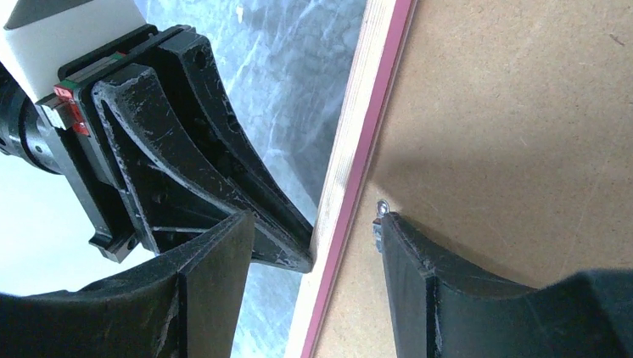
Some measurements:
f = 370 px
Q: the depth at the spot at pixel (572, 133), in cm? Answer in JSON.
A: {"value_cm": 9.3}
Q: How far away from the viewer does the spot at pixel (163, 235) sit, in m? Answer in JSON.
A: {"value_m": 0.185}
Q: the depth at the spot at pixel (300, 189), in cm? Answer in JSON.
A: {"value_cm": 23.2}
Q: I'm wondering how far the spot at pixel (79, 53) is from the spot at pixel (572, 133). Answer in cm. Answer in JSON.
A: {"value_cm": 16.6}
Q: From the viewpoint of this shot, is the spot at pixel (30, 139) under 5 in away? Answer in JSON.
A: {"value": false}
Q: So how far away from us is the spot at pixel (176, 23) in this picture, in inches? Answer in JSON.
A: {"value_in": 15.9}
